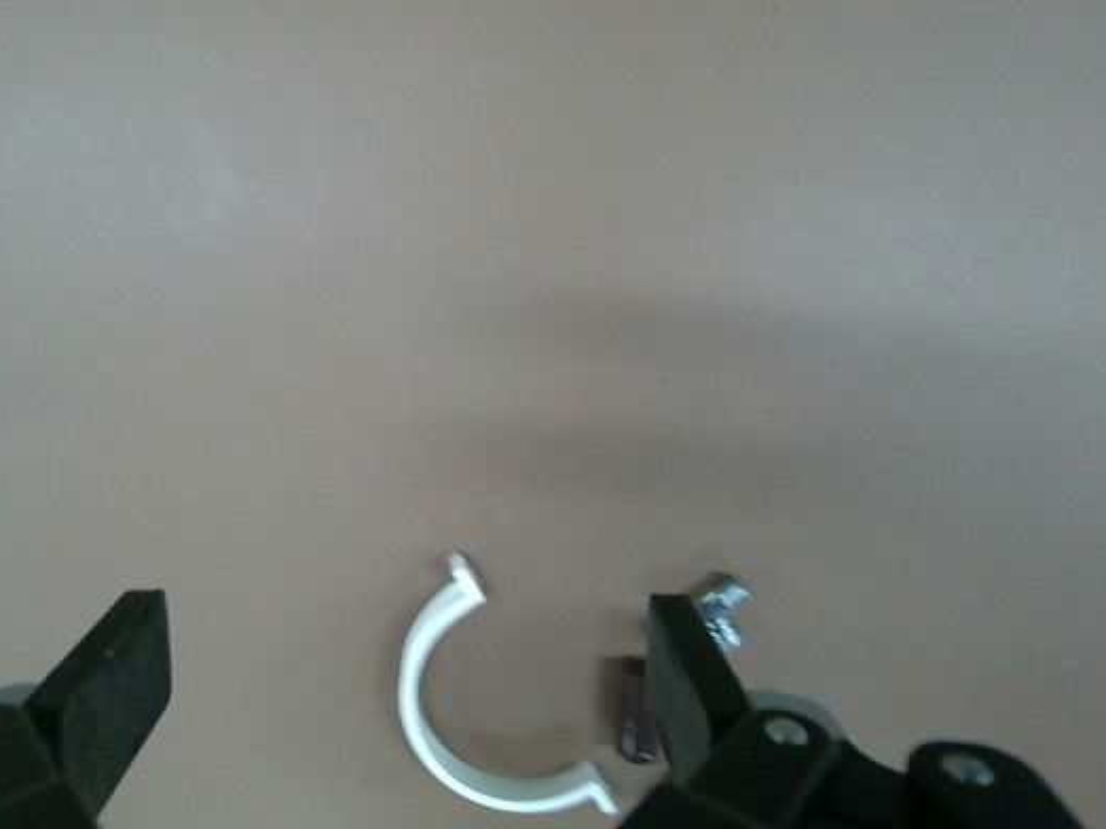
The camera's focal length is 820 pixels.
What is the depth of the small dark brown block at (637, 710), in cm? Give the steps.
Real span: about 6.8 cm
Edge pixels: (637, 658), (637, 764)
Span in pixels = 764 - 658 = 106 px
Distance from the camera = focal length * real span / span in pixels = 820 * 6.8 / 106 = 52.6 cm
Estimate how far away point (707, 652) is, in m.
0.126
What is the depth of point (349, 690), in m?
0.548
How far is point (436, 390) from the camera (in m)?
0.529
